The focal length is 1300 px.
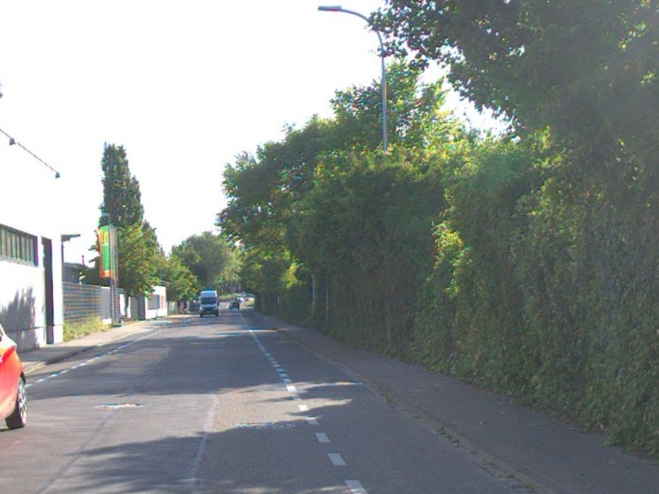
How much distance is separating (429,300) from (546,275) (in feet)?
41.1

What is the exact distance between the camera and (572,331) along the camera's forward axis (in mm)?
16112

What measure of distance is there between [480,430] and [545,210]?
3017 mm

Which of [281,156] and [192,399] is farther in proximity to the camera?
[281,156]

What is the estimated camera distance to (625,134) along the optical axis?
12.4 metres

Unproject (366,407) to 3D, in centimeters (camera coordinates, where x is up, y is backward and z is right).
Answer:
(-225, -1894, 53)

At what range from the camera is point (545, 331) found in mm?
17015

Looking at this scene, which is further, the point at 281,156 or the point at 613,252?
the point at 281,156

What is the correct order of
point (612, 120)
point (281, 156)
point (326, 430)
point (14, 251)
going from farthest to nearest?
point (281, 156), point (14, 251), point (326, 430), point (612, 120)

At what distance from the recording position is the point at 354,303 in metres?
43.2

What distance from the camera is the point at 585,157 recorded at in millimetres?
13759

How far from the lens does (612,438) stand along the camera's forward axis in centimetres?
1309

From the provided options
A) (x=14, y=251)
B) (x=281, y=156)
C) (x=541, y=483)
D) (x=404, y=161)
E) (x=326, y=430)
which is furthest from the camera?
(x=281, y=156)

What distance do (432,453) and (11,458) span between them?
13.9ft

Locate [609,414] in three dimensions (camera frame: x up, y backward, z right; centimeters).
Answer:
(-174, -1415, 305)

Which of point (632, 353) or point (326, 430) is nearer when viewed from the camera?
point (632, 353)

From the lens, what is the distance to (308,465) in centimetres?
1226

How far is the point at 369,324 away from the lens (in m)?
39.0

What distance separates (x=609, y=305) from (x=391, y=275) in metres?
18.7

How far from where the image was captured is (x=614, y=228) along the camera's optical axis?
43.9 feet

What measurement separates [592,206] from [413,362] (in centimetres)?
1435

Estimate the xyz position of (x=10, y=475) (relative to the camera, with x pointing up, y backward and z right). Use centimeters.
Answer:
(-192, -1134, -281)

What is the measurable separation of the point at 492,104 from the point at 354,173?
19096 millimetres
